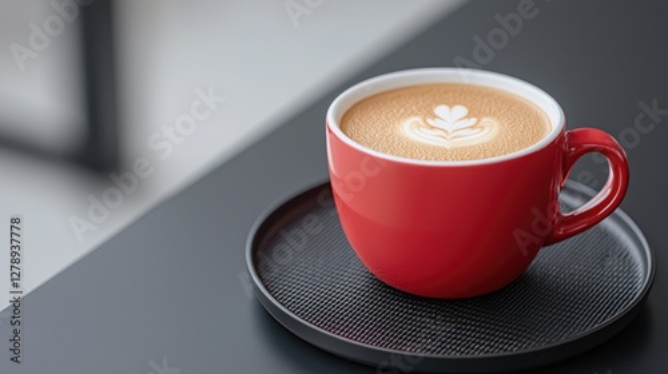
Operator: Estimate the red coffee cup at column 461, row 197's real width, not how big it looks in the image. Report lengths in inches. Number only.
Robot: 3.6
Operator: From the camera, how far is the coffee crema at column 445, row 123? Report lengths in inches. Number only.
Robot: 25.7
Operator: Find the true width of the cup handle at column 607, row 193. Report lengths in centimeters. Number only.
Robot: 2.7
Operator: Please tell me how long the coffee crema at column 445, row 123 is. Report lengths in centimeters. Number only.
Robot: 8.7
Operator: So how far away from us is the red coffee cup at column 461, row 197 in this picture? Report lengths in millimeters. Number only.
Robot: 605
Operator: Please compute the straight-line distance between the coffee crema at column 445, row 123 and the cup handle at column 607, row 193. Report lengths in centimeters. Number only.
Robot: 7.3
